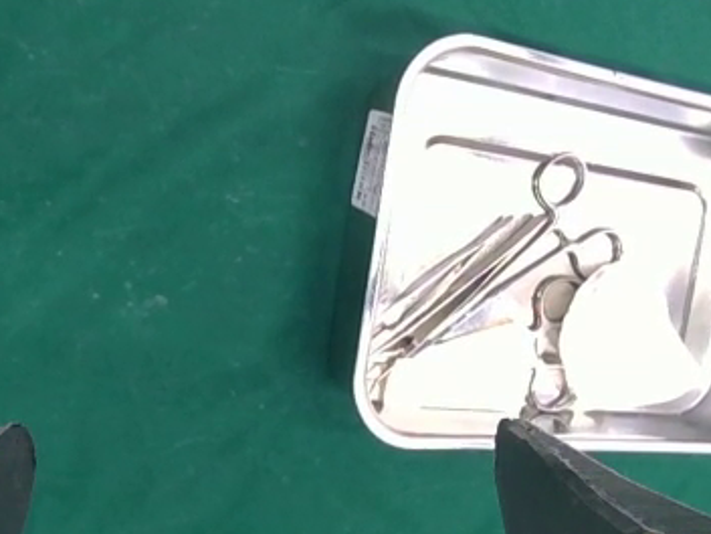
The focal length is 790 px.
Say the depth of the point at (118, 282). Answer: 29.7 cm
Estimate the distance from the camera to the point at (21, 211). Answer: 28.0 cm
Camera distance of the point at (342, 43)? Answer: 32.4 cm
